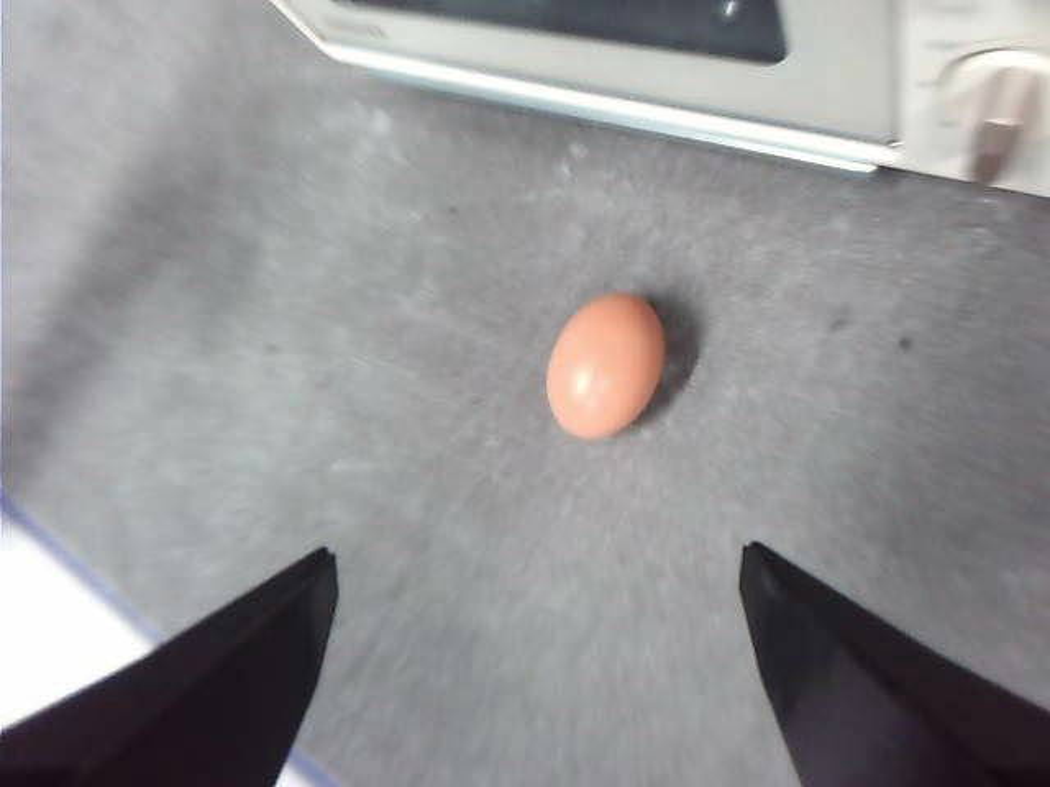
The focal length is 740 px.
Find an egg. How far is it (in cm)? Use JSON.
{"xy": [607, 356], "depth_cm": 27.9}
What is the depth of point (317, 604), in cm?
11.3
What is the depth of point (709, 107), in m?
0.290
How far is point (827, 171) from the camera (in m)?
0.300
